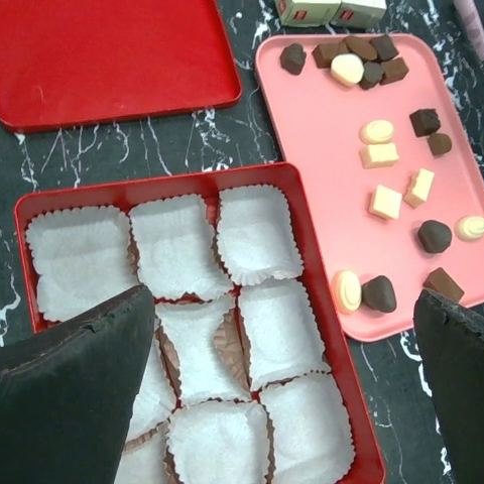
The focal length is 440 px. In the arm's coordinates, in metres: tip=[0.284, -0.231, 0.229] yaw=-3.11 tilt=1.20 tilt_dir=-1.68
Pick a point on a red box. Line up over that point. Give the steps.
Red box: pixel (123, 194)
Where the gripper would land: (193, 343)
Error right in the image ≈ -0.061 m
Error up in the image ≈ 0.100 m
Image right, in the arm's axes = (cos(yaw), sin(yaw)) = (cos(-3.11), sin(-3.11)) = (-1.000, -0.032)
Image up, in the arm's axes = (-sin(yaw), cos(yaw)) = (0.032, -1.000)
Move = error right × image right + error up × image up = -0.061 × (-1.000, -0.032) + 0.100 × (0.032, -1.000) = (0.064, -0.098) m
Goal = tip + move = (0.284, -0.231) + (0.064, -0.098) = (0.348, -0.329) m
Length of the move = √(0.064² + (-0.098)²) = 0.117 m
Lined up to begin with (within 0.02 m)? 0.117 ≥ 0.02, so no
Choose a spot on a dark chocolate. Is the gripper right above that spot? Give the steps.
Dark chocolate: pixel (424, 118)
Where the gripper would land: (193, 343)
Error right in the image ≈ 0.224 m
Error up in the image ≈ 0.238 m
Image right, in the arm's axes = (cos(yaw), sin(yaw)) = (cos(-3.11), sin(-3.11)) = (-1.000, -0.032)
Image up, in the arm's axes = (-sin(yaw), cos(yaw)) = (0.032, -1.000)
Move = error right × image right + error up × image up = 0.224 × (-1.000, -0.032) + 0.238 × (0.032, -1.000) = (-0.216, -0.245) m
Goal = tip + move = (0.284, -0.231) + (-0.216, -0.245) = (0.068, -0.476) m
Length of the move = √((-0.216)² + (-0.245)²) = 0.327 m
Lined up (within 0.02 m)? 0.327 ≥ 0.02, so no
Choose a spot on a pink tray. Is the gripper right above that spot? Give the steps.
Pink tray: pixel (323, 111)
Where the gripper would land: (193, 343)
Error right in the image ≈ 0.113 m
Error up in the image ≈ 0.231 m
Image right, in the arm's axes = (cos(yaw), sin(yaw)) = (cos(-3.11), sin(-3.11)) = (-1.000, -0.032)
Image up, in the arm's axes = (-sin(yaw), cos(yaw)) = (0.032, -1.000)
Move = error right × image right + error up × image up = 0.113 × (-1.000, -0.032) + 0.231 × (0.032, -1.000) = (-0.106, -0.235) m
Goal = tip + move = (0.284, -0.231) + (-0.106, -0.235) = (0.178, -0.466) m
Length of the move = √((-0.106)² + (-0.235)²) = 0.258 m
Lined up (within 0.02 m)? 0.258 ≥ 0.02, so no
